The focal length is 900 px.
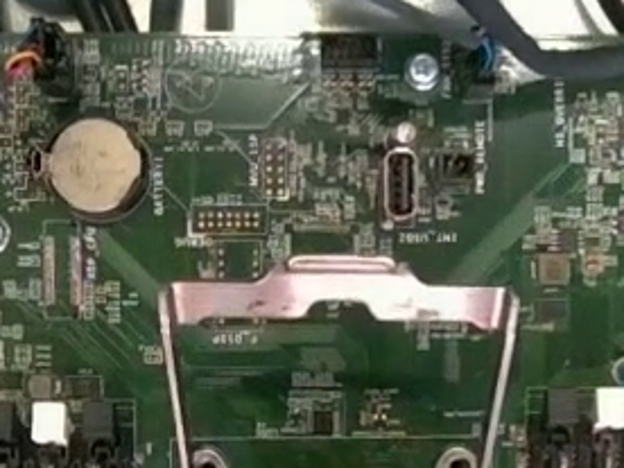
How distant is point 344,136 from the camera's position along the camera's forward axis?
20.4 cm

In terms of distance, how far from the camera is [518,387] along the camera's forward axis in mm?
196

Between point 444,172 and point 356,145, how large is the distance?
0.067 feet

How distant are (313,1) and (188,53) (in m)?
0.034

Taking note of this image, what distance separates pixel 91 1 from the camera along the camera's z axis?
21.8 centimetres

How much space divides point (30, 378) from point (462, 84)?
0.115 m

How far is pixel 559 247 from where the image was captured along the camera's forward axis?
0.200 m

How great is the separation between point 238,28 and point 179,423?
95 millimetres

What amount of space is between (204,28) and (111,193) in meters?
0.050

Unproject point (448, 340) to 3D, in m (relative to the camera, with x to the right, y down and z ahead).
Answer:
(0.030, 0.024, 0.198)

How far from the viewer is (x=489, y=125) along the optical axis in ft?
0.668

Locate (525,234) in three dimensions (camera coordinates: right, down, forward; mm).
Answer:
(48, 0, 200)

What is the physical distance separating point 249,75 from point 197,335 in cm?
5.9

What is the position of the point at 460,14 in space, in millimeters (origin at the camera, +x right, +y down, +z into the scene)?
(35, -50, 216)

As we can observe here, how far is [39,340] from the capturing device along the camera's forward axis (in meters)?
0.199

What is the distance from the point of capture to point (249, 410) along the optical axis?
0.645 feet

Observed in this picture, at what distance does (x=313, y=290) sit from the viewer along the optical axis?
198 millimetres

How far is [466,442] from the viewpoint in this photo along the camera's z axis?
7.68 inches
